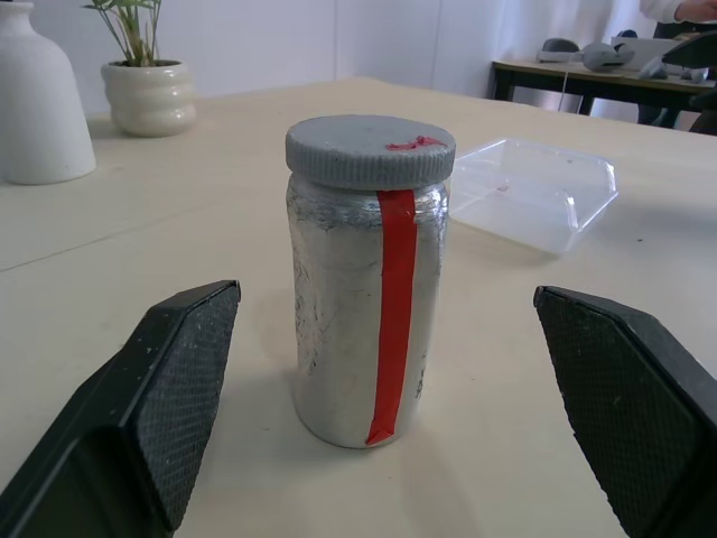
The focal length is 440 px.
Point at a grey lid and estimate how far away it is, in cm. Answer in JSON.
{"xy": [344, 151], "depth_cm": 11.0}
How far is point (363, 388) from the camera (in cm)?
14.3
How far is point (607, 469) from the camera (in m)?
0.074
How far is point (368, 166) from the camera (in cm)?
10.9
